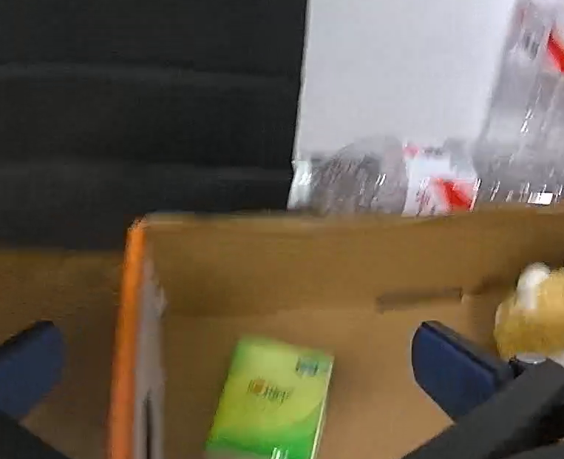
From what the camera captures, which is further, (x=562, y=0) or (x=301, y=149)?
(x=301, y=149)

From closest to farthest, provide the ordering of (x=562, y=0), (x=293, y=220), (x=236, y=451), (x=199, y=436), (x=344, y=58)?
(x=236, y=451)
(x=199, y=436)
(x=293, y=220)
(x=562, y=0)
(x=344, y=58)

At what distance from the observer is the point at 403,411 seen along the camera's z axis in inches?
10.66

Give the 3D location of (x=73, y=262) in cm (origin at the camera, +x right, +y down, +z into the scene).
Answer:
(-12.9, 2.2, 32.7)

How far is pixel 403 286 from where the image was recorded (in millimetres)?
314

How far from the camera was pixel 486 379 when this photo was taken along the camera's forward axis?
0.103 m

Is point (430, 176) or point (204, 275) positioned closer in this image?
point (204, 275)

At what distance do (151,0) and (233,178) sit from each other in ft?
0.362

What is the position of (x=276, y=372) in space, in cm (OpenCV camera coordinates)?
(-0.2, 6.9, 26.0)

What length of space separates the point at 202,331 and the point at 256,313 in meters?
0.033

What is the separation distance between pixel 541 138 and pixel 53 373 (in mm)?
391

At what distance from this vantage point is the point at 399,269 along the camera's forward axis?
0.304 meters

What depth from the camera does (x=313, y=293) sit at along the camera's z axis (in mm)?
307

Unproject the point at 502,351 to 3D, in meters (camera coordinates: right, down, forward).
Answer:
(0.118, 0.066, 0.275)

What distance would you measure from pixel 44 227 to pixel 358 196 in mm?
193

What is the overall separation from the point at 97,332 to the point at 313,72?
0.237 metres

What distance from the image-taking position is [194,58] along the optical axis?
0.258m

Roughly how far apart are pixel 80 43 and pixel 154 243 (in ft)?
0.348

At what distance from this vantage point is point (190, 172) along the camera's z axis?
30.5 cm

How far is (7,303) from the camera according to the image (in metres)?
0.298

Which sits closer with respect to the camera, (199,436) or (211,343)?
(199,436)

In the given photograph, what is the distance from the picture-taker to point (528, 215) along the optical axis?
11.50 inches

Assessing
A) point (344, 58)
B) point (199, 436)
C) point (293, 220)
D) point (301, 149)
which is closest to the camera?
point (199, 436)
